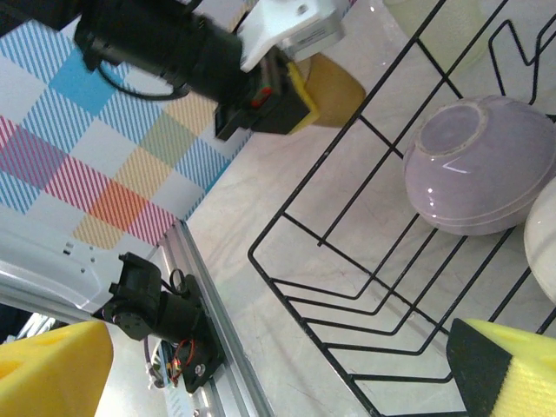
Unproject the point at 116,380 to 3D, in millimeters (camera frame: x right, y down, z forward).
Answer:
(-275, 298, 591)

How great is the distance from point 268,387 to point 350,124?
0.28 meters

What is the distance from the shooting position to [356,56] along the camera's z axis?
0.58 metres

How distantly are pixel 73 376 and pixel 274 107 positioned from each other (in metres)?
0.26

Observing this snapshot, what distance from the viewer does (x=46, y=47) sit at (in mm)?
563

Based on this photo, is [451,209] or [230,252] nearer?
[451,209]

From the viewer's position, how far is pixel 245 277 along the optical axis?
48.5 centimetres

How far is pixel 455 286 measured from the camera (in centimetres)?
27.8

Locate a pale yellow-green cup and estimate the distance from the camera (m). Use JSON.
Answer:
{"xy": [450, 36], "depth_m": 0.363}

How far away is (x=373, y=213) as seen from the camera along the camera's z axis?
0.38 meters

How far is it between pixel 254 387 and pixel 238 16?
2.125 ft

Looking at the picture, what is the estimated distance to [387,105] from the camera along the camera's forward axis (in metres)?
0.46

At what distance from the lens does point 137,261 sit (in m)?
0.45

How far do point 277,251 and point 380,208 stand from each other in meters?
0.15

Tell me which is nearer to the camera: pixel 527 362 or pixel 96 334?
pixel 527 362

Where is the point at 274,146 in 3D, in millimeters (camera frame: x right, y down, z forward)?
(2, -115, 622)

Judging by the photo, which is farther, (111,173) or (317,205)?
(111,173)

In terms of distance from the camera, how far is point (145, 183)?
0.72 m
